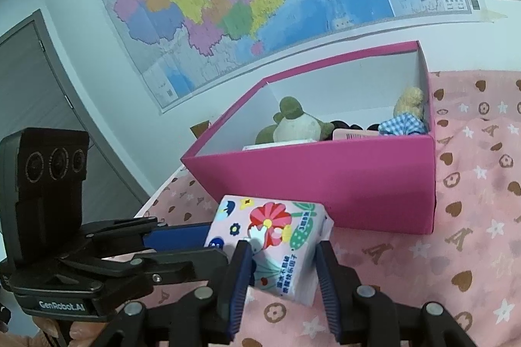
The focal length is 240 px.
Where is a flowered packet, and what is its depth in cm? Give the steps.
Pixel: (283, 232)
Opposite edges: (255, 287), (278, 200)
Size in pixels = √((278 - 255)² + (287 - 200)²) = 90 px
Physical size ≈ 4.7 cm
Depth = focal length × physical size / size in pixels = 240 × 4.7 / 90 = 12.5 cm
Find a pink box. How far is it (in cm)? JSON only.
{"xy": [377, 182], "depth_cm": 16.1}
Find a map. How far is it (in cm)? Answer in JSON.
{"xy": [194, 15], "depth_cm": 39.4}
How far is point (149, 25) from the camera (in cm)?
45.1
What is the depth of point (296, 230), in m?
0.12
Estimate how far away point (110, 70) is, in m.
0.67
